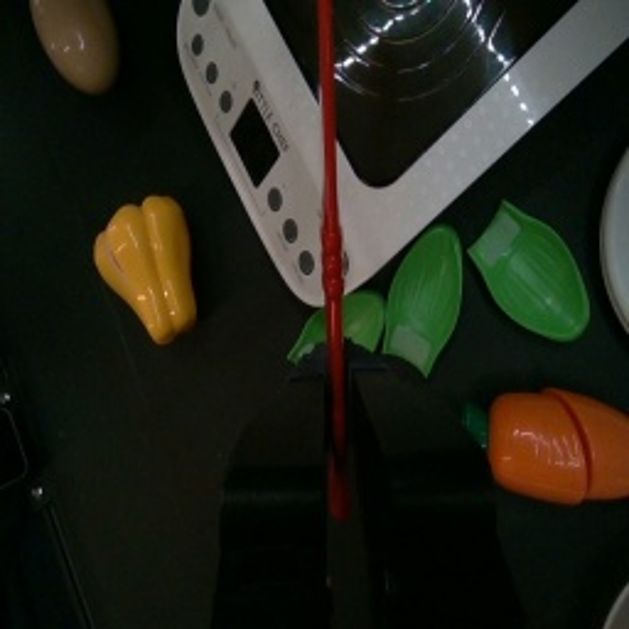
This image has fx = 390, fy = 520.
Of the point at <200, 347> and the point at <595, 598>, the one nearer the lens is the point at <595, 598>.
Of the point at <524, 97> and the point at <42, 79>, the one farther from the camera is the point at <42, 79>.
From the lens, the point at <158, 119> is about 252mm away.
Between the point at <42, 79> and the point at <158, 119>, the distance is 108mm.
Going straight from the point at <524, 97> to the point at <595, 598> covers 180mm.
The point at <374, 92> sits 173mm from the camera.
